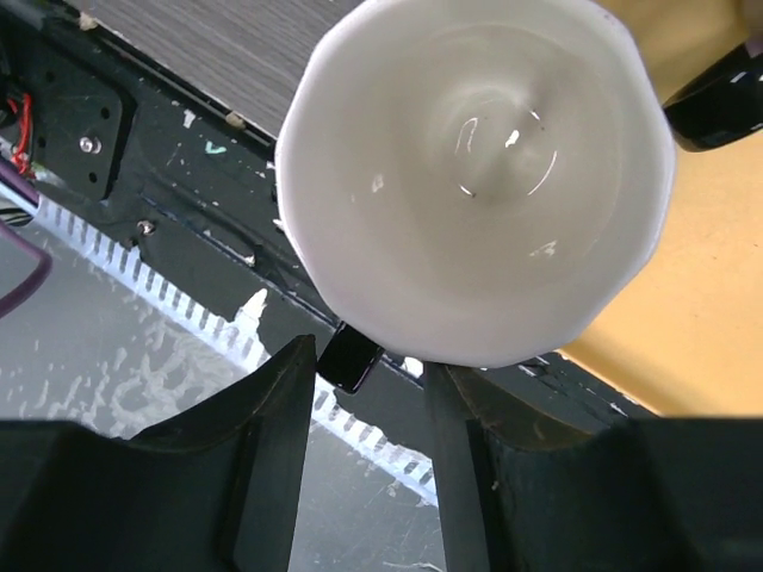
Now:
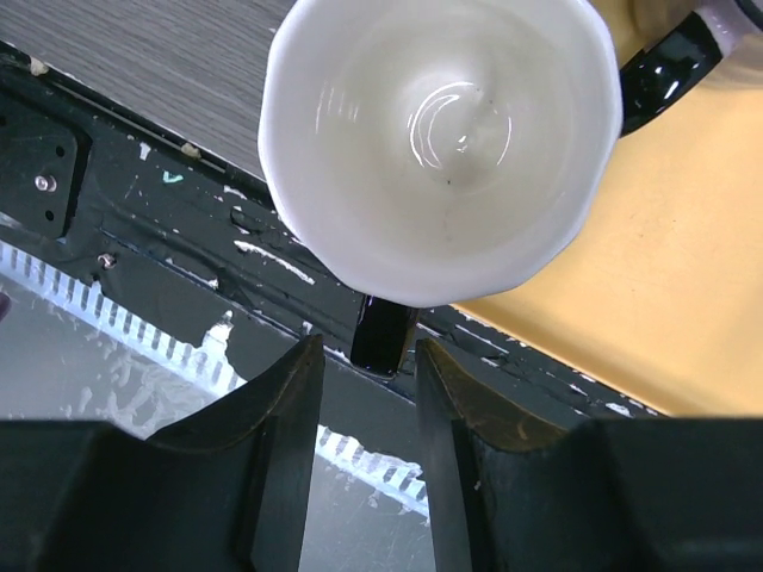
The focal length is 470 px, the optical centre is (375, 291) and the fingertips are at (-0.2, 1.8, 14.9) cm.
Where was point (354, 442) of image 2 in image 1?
[378, 432]
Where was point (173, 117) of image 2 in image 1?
[219, 85]
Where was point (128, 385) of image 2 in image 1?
[161, 350]
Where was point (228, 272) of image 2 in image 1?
[265, 250]
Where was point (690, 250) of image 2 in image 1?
out of view
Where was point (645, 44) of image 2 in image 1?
[748, 38]
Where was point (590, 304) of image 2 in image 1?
[645, 325]
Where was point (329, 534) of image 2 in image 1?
[346, 515]
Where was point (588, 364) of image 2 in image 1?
[633, 386]
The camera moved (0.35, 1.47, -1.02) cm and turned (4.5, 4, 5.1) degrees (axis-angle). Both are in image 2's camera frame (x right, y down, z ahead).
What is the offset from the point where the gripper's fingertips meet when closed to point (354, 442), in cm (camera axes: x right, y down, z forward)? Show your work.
In image 1: (378, 432)
Lens distortion: small
Without the rotation = (378, 432) rotated by (-4.5, -4, -5.1) degrees = (359, 474)
Shift in y = 474 - 442 = 32 px
Pixels from centre = 474 - 291 = 183 px
Depth = (focal length × move down - pixels from centre × move ahead) / shift = (470 × 1.47 - 183 × (-1.02)) / 32 = (690.9 - (-186.66)) / 32 = 877.56 / 32 = 27.4 cm
Right of the camera = (x - centre x) × depth / focal length = (354 - 375) × 27.4 / 470 = -1.2 cm
Down from the camera = (y - centre y) × depth / focal length = (442 - 291) × 27.4 / 470 = 8.8 cm
From the fingertips = (right, down, depth) - fingertips = (-1.2, 8.8, 27.4) - (-0.2, 1.8, 14.9) = (-1.0, 7.0, 12.5) cm
Between the fingers? no
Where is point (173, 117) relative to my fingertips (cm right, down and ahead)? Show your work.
In image 1: (219, 85)
Lens distortion: small
Without the rotation = (219, 85) rotated by (-4.5, -4, -5.1) degrees = (171, 139)
Shift in y = 139 - 117 = 22 px
Pixels from centre = 139 - 291 = -152 px
Depth = (focal length × move down - pixels from centre × move ahead) / shift = (470 × 1.47 - (-152) × (-1.02)) / 22 = (690.9 - 155.04) / 22 = 535.86 / 22 = 24.4 cm
Right of the camera = (x - centre x) × depth / focal length = (173 - 375) × 24.4 / 470 = -10.5 cm
Down from the camera = (y - centre y) × depth / focal length = (117 - 291) × 24.4 / 470 = -9.0 cm
From the fingertips = (right, down, depth) - fingertips = (-10.5, -9.0, 24.4) - (-0.2, 1.8, 14.9) = (-10.3, -10.8, 9.5) cm
Between the fingers? no
